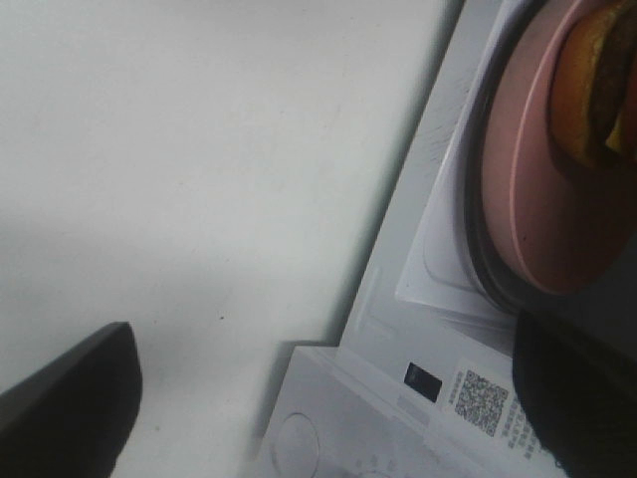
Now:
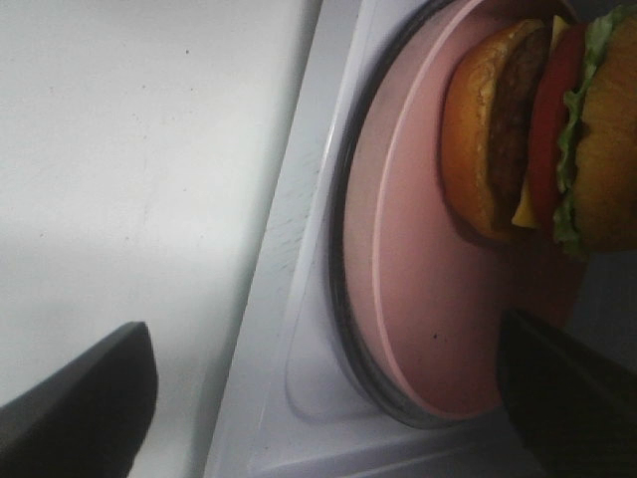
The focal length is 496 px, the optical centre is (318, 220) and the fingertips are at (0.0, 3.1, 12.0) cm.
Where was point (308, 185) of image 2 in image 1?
[458, 101]
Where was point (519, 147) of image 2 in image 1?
[618, 87]
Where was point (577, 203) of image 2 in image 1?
out of view
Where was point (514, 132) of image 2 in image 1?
[616, 76]
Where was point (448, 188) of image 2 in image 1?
[553, 121]
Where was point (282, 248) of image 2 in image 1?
[431, 147]
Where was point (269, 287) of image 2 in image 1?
[417, 175]
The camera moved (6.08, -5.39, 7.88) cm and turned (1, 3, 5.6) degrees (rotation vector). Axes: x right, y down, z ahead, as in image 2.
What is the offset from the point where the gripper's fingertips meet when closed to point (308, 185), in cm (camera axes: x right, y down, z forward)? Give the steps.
Same point in image 1: (458, 101)
Lens distortion: small
Corrected for the turn = (458, 101) rotated by (-1, -3, -5.6) degrees = (418, 100)
Disparity in x = 418 − 308 = 110 px
Pixels from centre = 418 − 318 = 100 px
Depth = (focal length × move right − pixels from centre × move ahead) / disparity = (496 × 6.08 − 100 × 7.88) / 110 = (3015.68 − 788) / 110 = 2227.68 / 110 = 20.3 cm
Right of the camera = (x − centre x) × depth / focal length = (308 − 318) × 20.3 / 496 = -0.4 cm
Down from the camera = (y − centre y) × depth / focal length = (185 − 220) × 20.3 / 496 = -1.4 cm
From the fingertips = (right, down, depth) − fingertips = (-0.4, -1.4, 20.3) − (0.0, 3.1, 12.0) = (-0.4, -4.5, 8.3) cm
Between the fingers? no
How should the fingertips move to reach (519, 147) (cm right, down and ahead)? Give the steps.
Same point in image 1: (618, 87)
Lens distortion: small
Corrected for the turn = (618, 87) rotated by (-1, -3, -5.6) degrees = (569, 74)
Disparity in y = 74 − 147 = -73 px
Pixels from centre = 74 − 220 = -146 px
Depth = (focal length × move down − pixels from centre × move ahead) / disparity = (496 × (-5.39) − (-146) × 7.88) / (-73) = (-2673.44 − (-1150.48)) / (-73) = -1522.96 / (-73) = 20.9 cm
Right of the camera = (x − centre x) × depth / focal length = (519 − 318) × 20.9 / 496 = 8.5 cm
Down from the camera = (y − centre y) × depth / focal length = (147 − 220) × 20.9 / 496 = -3.1 cm
From the fingertips = (right, down, depth) − fingertips = (8.5, -3.1, 20.9) − (0.0, 3.1, 12.0) = (8.5, -6.2, 8.9) cm
Between the fingers? no
